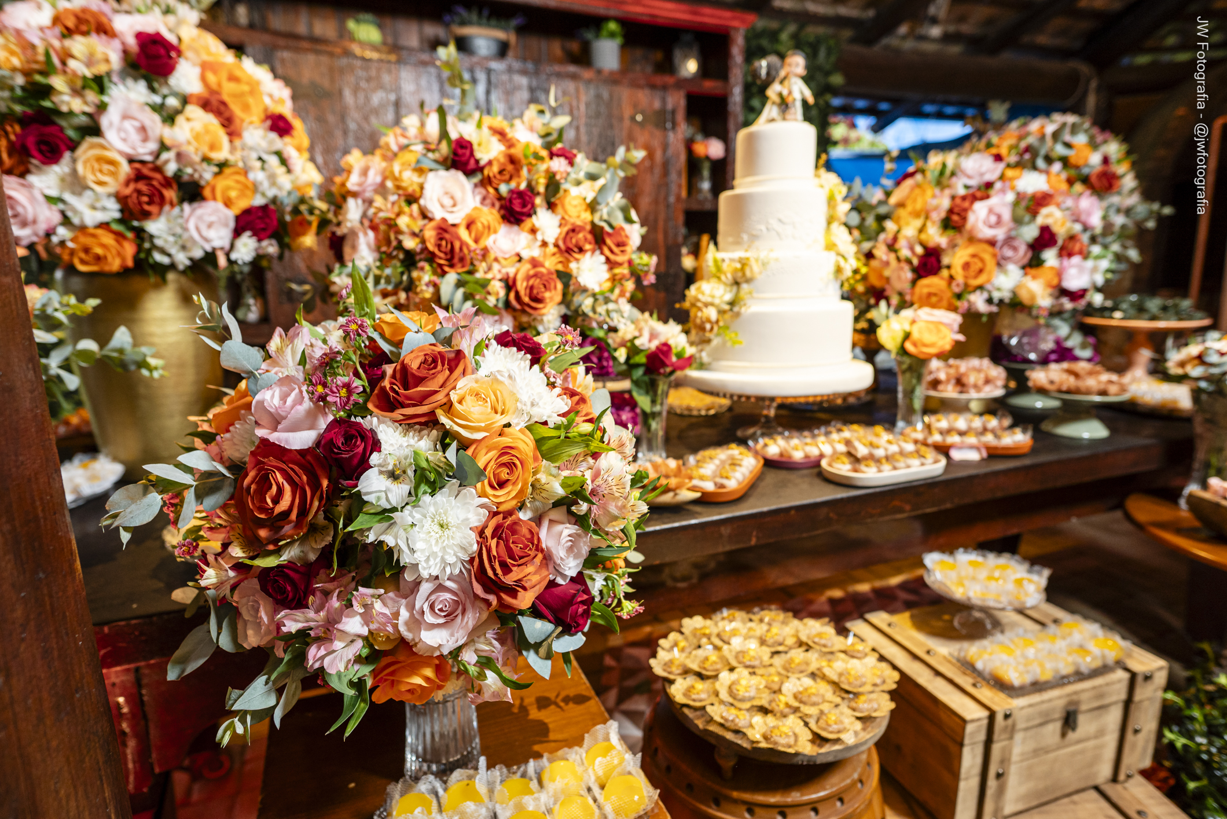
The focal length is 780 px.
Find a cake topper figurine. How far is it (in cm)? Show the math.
Position in the image: (785, 90)
Endpoints: (778, 120), (793, 49)
Span in pixels = √((793 - 778)² + (120 - 49)²) = 73 px
Real span ≈ 13.3 cm
Depth = focal length · real span / span in pixels = 780 · 13.3 / 73 = 142.1 cm
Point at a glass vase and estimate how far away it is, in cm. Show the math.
Position in the image: (441, 735)
Endpoints: (416, 779), (465, 690)
Span in pixels = √((465 - 416)² + (779 - 690)²) = 102 px
Real span ≈ 10.6 cm
Depth = focal length · real span / span in pixels = 780 · 10.6 / 102 = 81.1 cm
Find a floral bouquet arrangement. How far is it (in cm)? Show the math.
Position in the image: (397, 509)
Endpoints: (103, 523), (651, 487)
Span in pixels = √((651 - 103)² + (523 - 487)²) = 549 px
Real span ≈ 47.3 cm
Depth = focal length · real span / span in pixels = 780 · 47.3 / 549 = 67.2 cm
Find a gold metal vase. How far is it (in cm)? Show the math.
Position in the image: (135, 396)
Endpoints: (138, 273), (152, 462)
Span in pixels = √((152 - 138)² + (462 - 273)²) = 190 px
Real span ≈ 27.1 cm
Depth = focal length · real span / span in pixels = 780 · 27.1 / 190 = 111.3 cm
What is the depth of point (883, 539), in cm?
134.2
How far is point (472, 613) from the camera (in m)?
0.672
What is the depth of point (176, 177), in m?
1.044
